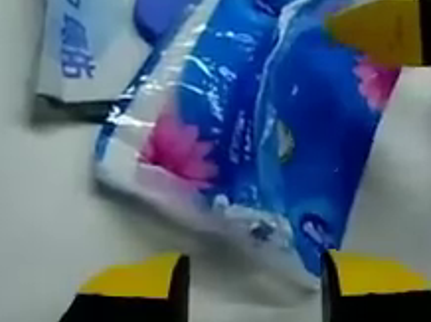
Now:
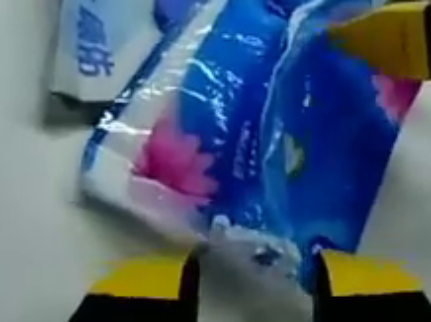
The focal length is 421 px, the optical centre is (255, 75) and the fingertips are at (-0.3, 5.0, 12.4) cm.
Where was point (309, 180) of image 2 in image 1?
[299, 163]
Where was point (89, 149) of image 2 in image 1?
[101, 141]
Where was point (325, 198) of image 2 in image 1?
[314, 179]
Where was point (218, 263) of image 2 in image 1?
[217, 239]
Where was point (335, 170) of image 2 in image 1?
[322, 155]
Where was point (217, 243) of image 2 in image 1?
[217, 221]
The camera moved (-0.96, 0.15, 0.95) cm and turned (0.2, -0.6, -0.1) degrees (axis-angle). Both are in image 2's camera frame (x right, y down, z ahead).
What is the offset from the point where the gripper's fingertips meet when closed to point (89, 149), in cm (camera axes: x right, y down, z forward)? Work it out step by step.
Match in image 1: (101, 141)
Lens distortion: too large to triangulate
Depth ≈ 13.0 cm
Right of the camera ≈ -5.5 cm
Down from the camera ≈ 2.5 cm
From the fingertips = (right, down, depth) − fingertips = (-5.5, 2.5, 13.0) − (-0.3, 5.0, 12.4) = (-5.2, -2.5, 0.6) cm
Between the fingers? no
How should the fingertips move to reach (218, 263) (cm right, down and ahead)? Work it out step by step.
Match in image 1: (217, 239)
Lens distortion: too large to triangulate
Depth ≈ 13.6 cm
Right of the camera ≈ -1.3 cm
Down from the camera ≈ 6.6 cm
From the fingertips = (right, down, depth) − fingertips = (-1.3, 6.6, 13.6) − (-0.3, 5.0, 12.4) = (-1.0, 1.6, 1.2) cm
Between the fingers? maybe
